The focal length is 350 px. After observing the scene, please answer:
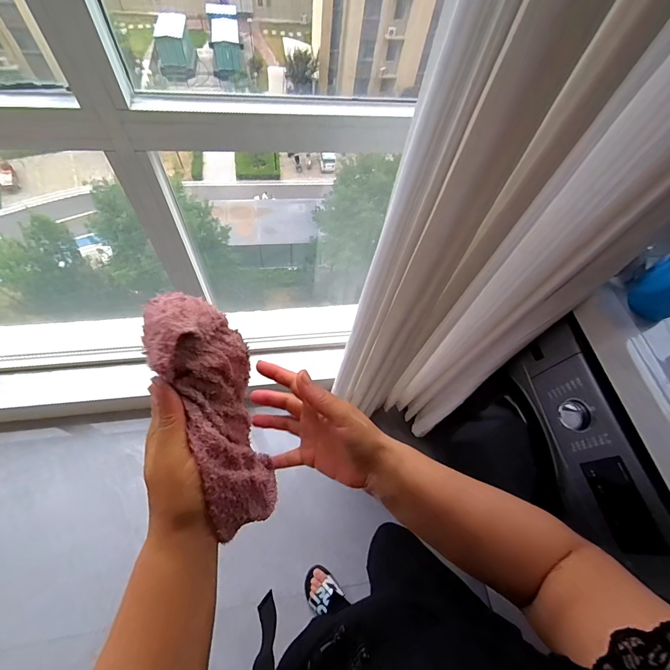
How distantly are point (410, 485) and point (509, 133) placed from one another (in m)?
0.405

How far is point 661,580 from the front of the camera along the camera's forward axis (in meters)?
0.540

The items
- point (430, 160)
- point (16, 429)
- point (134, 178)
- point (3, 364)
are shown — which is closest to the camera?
point (430, 160)

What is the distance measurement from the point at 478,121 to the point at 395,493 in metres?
0.417

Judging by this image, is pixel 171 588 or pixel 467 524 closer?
pixel 171 588

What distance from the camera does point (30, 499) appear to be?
120.8 centimetres

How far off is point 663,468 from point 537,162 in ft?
1.663

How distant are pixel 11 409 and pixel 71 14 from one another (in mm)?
1610

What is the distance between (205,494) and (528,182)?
523 millimetres

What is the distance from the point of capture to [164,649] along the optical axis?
227 mm

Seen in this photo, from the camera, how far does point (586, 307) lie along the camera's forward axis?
2.109 feet

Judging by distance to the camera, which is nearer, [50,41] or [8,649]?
[50,41]

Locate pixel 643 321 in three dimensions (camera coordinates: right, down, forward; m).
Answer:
(0.546, -0.024, 0.613)

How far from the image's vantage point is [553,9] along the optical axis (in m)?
0.296

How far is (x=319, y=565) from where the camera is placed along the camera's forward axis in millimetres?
1180

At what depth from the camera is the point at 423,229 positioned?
542 millimetres

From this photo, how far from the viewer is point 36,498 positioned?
121.3 centimetres

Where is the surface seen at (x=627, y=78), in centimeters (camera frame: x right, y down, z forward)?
(30.1, -26.4, 35.6)

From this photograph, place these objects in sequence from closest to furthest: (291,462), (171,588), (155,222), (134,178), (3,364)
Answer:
(171,588) → (291,462) → (134,178) → (155,222) → (3,364)

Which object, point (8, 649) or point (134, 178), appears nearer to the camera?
point (134, 178)

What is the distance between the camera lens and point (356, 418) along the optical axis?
313 millimetres

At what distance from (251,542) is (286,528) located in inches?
4.98

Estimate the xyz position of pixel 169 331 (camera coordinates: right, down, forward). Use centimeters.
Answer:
(-10.6, -0.2, 22.3)
